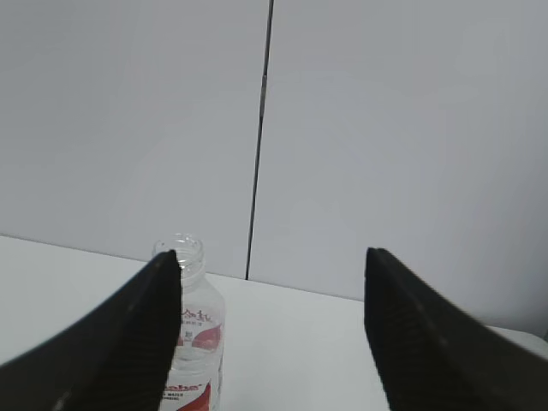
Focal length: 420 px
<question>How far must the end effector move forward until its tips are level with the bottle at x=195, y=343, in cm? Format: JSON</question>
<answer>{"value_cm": 9.9}</answer>
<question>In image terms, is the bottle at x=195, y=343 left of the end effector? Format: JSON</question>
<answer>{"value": true}</answer>
